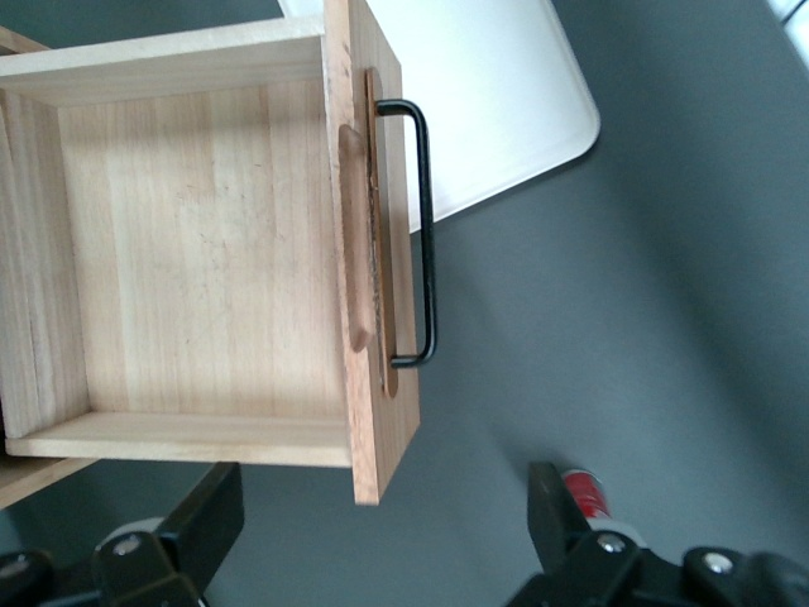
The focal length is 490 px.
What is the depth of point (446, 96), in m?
0.54
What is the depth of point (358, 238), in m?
0.29
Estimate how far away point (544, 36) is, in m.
0.51
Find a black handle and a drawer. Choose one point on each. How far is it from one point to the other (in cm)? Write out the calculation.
Black handle: pixel (386, 106), depth ≈ 29.6 cm
Drawer: pixel (206, 296), depth ≈ 40.1 cm
Offset in the image plane ≈ 19.1 cm
Depth offset = 40.1 - 29.6 = 10.5 cm
Distance = √(offset in the image plane² + depth offset²) = √(19.1² + 10.5²) = 21.8 cm
